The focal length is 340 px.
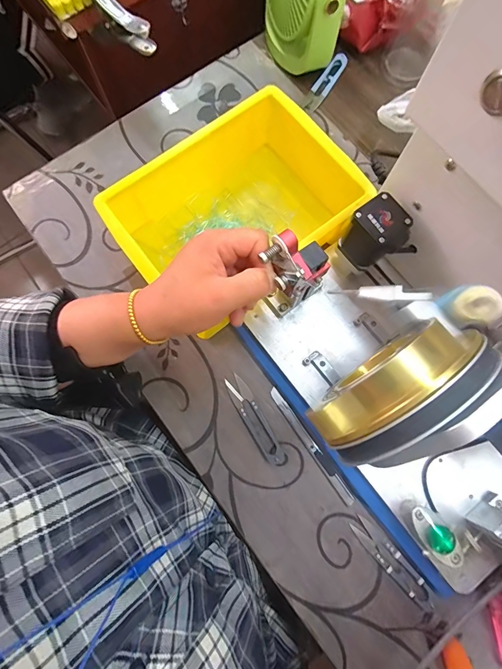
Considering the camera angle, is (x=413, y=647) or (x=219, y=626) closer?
(x=219, y=626)

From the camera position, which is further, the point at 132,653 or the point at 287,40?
the point at 287,40

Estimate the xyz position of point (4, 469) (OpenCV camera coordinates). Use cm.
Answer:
(-12.7, 7.0, 17.5)

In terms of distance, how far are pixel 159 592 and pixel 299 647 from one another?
0.293m

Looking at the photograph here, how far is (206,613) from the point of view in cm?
22.1

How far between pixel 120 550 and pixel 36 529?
0.052 m

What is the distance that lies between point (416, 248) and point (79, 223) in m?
0.395

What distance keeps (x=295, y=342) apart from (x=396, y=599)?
271mm

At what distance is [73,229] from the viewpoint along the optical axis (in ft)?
1.388

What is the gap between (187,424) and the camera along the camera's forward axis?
0.373m

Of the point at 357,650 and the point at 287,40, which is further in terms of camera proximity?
the point at 287,40

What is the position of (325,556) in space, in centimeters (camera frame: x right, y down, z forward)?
(7.5, 22.6, 34.4)

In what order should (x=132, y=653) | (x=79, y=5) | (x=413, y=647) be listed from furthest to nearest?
1. (x=79, y=5)
2. (x=413, y=647)
3. (x=132, y=653)

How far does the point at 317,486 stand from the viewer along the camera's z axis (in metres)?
0.358

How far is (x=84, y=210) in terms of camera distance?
42.9 centimetres

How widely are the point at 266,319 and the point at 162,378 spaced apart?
0.135m

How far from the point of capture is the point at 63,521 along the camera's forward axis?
0.182 m

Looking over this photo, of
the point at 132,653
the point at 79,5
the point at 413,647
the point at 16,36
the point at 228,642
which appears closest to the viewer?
the point at 132,653

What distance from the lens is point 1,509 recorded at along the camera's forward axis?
16.0 centimetres

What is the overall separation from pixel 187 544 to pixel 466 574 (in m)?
0.271

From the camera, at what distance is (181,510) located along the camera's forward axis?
0.287 meters

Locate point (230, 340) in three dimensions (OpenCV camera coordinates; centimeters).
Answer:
(-2.4, 0.7, 39.7)

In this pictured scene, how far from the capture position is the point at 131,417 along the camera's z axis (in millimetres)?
396
